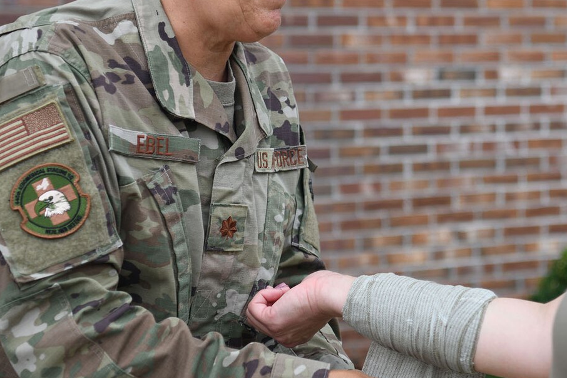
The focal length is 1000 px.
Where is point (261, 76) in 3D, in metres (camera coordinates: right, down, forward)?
(-0.05, -0.27, 2.44)

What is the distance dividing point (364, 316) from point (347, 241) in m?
3.10

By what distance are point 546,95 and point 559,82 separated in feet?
0.37

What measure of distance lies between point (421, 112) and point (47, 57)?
344 centimetres

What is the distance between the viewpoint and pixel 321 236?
5.12 m

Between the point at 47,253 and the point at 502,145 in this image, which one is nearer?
the point at 47,253

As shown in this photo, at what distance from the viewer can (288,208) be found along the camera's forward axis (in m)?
2.36

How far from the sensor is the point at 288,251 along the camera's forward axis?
2.42 m

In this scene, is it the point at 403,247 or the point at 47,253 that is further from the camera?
the point at 403,247

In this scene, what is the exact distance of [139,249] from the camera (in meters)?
2.01

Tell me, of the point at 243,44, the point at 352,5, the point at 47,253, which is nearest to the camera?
the point at 47,253

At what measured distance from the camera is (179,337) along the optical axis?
74.9 inches

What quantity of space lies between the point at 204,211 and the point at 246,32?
1.34ft

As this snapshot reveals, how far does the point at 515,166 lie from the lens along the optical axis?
5.40 m

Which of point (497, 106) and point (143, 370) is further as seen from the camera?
point (497, 106)

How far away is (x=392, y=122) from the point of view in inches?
202

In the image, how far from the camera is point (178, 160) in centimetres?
208

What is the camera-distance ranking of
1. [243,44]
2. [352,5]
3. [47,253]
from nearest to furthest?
[47,253] < [243,44] < [352,5]

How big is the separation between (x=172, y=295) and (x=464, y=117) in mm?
3457

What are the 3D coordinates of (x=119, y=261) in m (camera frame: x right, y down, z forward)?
(-0.30, 0.13, 1.92)

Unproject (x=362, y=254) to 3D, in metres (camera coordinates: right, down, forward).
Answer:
(0.41, 0.34, 5.18)

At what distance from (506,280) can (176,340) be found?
385cm

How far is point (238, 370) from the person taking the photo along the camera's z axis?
194cm
